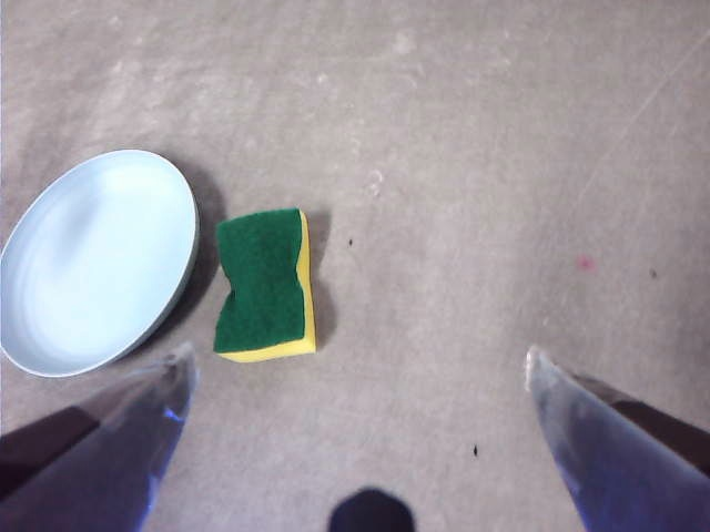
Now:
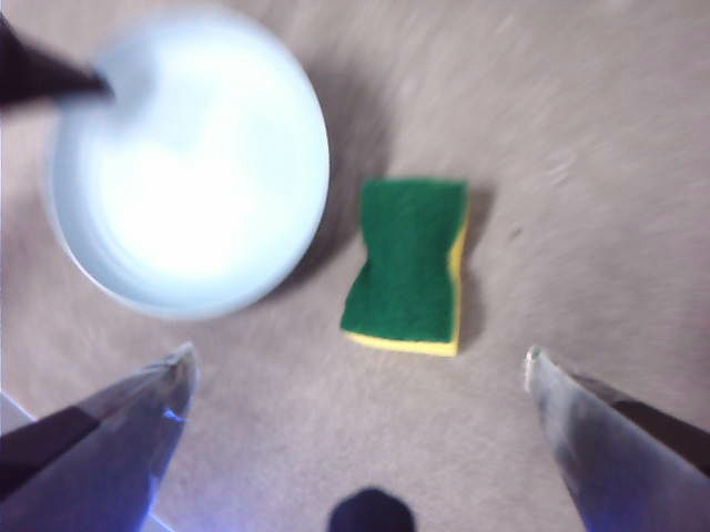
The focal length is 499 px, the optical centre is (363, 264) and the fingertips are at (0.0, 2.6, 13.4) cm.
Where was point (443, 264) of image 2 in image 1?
[290, 276]
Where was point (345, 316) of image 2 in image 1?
[217, 340]
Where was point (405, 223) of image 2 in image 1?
[255, 249]
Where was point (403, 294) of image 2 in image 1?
[260, 308]
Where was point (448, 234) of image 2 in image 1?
[291, 250]
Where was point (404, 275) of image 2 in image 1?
[260, 292]
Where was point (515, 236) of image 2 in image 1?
[350, 244]
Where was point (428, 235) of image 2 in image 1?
[275, 255]
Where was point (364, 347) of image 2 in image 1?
[242, 365]
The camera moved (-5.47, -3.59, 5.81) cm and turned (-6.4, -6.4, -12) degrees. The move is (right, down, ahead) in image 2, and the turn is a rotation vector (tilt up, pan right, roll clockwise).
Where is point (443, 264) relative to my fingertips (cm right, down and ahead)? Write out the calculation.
Same point in image 1: (290, 276)
Lens distortion: small
With the camera's turn undone = (290, 276) rotated by (6.4, 6.4, 12) degrees = (351, 211)
Parallax in x = 351 - 443 = -92 px
Pixels from centre = 351 - 363 = -12 px
Depth = (focal length * move right - pixels from centre * move ahead) / parallax = (499 * (-5.47) - (-12) * 5.81) / (-92) = (-2729.53 - (-69.72)) / (-92) = -2659.81 / (-92) = 28.9 cm
Right of the camera = (x - centre x) * depth / focal length = (443 - 363) * 28.9 / 499 = 4.6 cm
Down from the camera = (y - centre y) * depth / focal length = (264 - 264) * 28.9 / 499 = 0.0 cm
From the fingertips = (right, down, depth) - fingertips = (4.6, 0.0, 28.9) - (0.0, 2.6, 13.4) = (4.6, -2.6, 15.5) cm
Between the fingers? no
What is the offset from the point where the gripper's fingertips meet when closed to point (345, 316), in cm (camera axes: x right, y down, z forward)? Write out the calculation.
Same point in image 1: (217, 340)
Lens distortion: small
With the camera's turn undone = (217, 340) rotated by (6.4, 6.4, 12) degrees = (270, 258)
Parallax in x = 270 - 345 = -75 px
Pixels from centre = 270 - 363 = -93 px
Depth = (focal length * move right - pixels from centre * move ahead) / parallax = (499 * (-5.47) - (-93) * 5.81) / (-75) = (-2729.53 - (-540.33)) / (-75) = -2189.2 / (-75) = 29.2 cm
Right of the camera = (x - centre x) * depth / focal length = (345 - 363) * 29.2 / 499 = -1.1 cm
Down from the camera = (y - centre y) * depth / focal length = (316 - 264) * 29.2 / 499 = 3.0 cm
From the fingertips = (right, down, depth) - fingertips = (-1.1, 3.0, 29.2) - (0.0, 2.6, 13.4) = (-1.1, 0.4, 15.8) cm
Between the fingers? no
